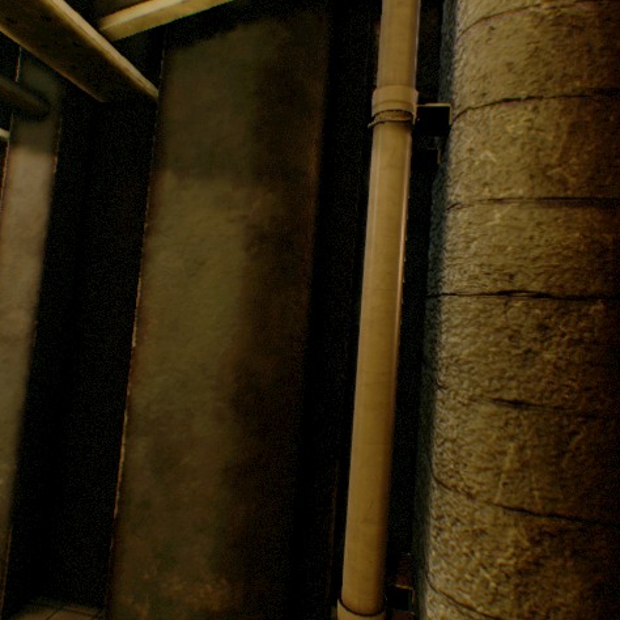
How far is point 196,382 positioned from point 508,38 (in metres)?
3.02

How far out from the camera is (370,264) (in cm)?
205

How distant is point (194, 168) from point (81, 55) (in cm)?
118

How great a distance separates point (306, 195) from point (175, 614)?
135 inches

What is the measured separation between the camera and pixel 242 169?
11.1 ft

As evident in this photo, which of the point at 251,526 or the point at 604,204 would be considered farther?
the point at 251,526

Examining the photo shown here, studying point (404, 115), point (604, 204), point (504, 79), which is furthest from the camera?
point (404, 115)

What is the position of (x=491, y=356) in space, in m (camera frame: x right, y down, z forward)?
(0.72, 0.18, 1.65)

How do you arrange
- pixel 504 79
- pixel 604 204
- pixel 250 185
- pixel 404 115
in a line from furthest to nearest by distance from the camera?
pixel 250 185 → pixel 404 115 → pixel 504 79 → pixel 604 204

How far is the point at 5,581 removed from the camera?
3.76 meters

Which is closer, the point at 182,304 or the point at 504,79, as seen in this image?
the point at 504,79

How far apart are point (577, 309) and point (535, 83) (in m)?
0.92

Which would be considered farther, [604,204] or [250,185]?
[250,185]

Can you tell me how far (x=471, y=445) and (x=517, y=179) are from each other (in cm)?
108

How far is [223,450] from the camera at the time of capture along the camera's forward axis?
3392 mm

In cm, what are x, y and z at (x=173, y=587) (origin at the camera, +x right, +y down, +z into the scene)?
(-105, 214, 347)

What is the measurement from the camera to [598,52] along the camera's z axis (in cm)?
153

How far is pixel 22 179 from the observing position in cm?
377

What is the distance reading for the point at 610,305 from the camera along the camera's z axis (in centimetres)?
153

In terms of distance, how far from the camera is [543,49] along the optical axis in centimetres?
158

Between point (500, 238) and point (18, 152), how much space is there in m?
4.18

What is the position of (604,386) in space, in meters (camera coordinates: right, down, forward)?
(1.09, 0.28, 1.53)

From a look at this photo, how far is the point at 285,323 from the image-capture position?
3.38 meters
